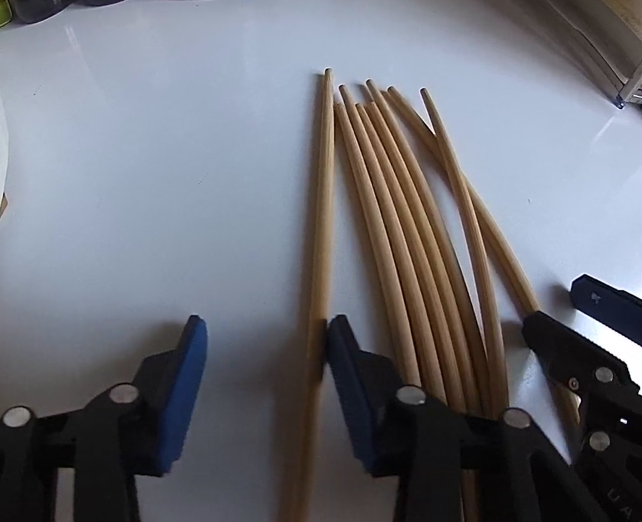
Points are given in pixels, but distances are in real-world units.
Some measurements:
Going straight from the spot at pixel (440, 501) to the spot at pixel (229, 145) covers 15.7 centimetres.
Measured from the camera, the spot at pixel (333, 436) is 11.9 centimetres away.
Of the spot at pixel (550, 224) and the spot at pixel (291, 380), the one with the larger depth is the spot at pixel (550, 224).
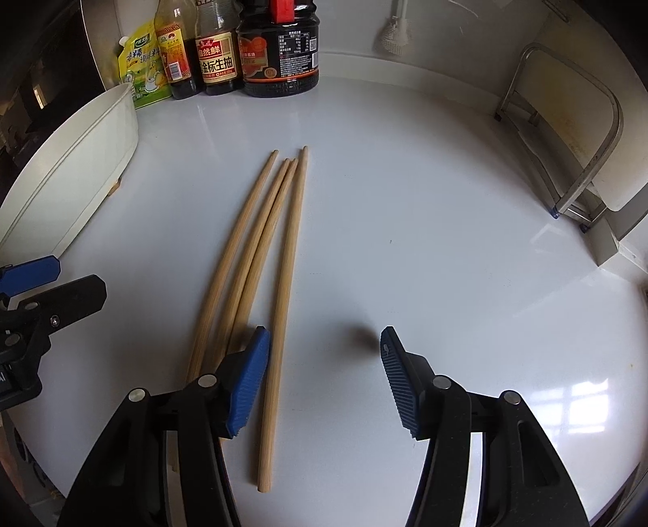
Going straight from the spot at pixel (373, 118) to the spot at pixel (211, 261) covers 21.5 centimetres.
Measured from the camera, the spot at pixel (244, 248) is 14.8 centimetres away.
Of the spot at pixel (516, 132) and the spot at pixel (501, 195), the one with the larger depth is the spot at pixel (516, 132).
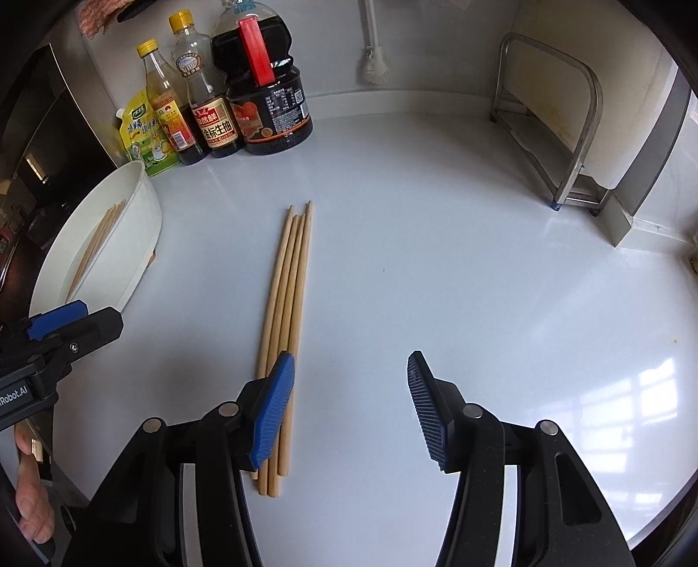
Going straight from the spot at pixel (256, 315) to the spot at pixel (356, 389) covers 9.7 centimetres.
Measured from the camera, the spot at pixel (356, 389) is 17.0 centimetres away.
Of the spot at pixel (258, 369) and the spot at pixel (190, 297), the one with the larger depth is the spot at pixel (190, 297).
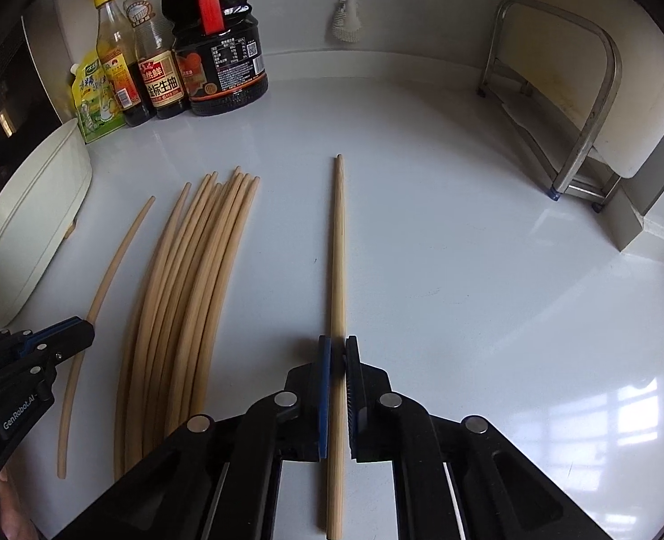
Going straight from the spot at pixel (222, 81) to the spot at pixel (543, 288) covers 34.8 centimetres.
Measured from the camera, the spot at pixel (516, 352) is 12.1 centimetres away.
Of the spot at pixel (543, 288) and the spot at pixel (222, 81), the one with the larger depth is the spot at pixel (222, 81).
